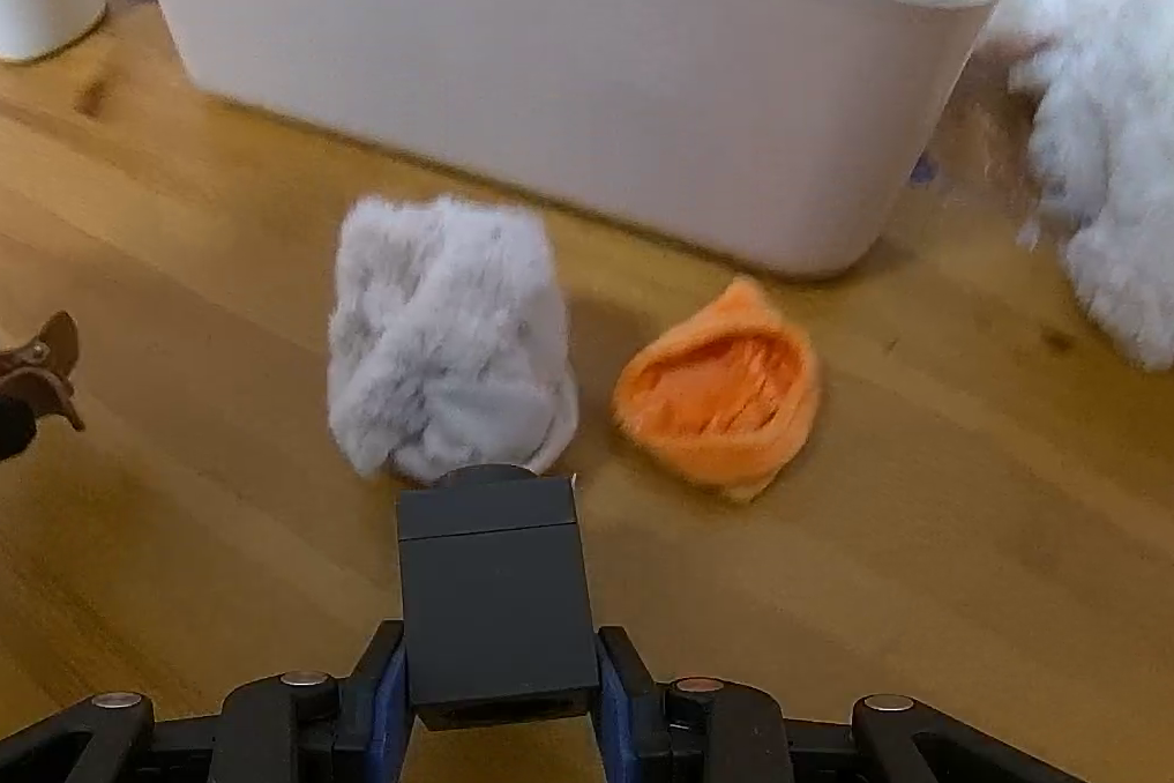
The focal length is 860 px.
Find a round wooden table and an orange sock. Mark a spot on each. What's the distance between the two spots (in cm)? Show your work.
Round wooden table: at (166, 539), depth ~ 20.4 cm
Orange sock: at (720, 395), depth ~ 21.1 cm
Difference across the image ~ 14.4 cm
Depth difference = 21.1 - 20.4 = 0.7 cm
Distance = sqrt(difference across the image**2 + depth difference**2) = sqrt(14.4**2 + 0.7**2) = 14.4 cm
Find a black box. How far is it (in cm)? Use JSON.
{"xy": [492, 597], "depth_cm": 12.6}
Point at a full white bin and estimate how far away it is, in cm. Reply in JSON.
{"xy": [559, 66], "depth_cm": 20.2}
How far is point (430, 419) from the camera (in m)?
0.194
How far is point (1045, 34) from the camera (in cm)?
25.0
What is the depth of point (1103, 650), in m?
0.177
